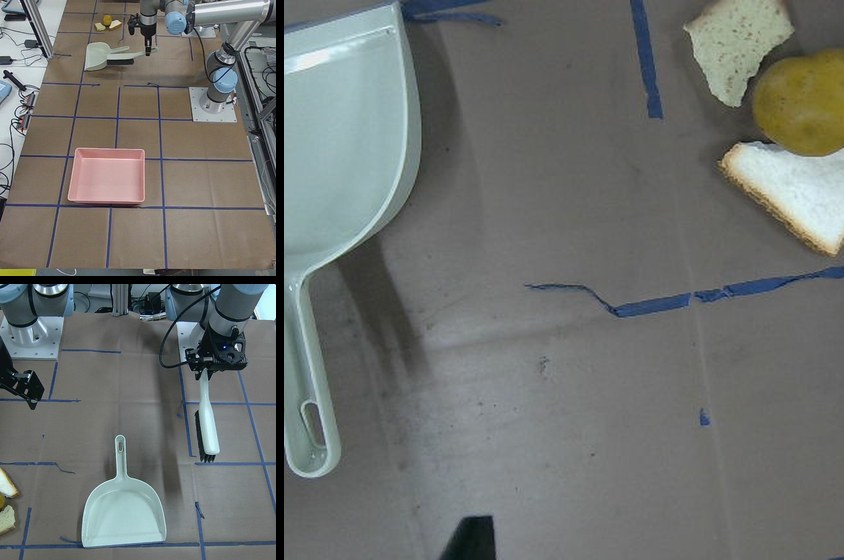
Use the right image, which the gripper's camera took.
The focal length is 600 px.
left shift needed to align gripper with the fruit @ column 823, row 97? No
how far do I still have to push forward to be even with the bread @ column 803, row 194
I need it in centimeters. 28.8 centimeters
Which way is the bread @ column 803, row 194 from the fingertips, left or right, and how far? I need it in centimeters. Right 11.0 centimeters
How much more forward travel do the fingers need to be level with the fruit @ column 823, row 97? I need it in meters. 0.243 meters
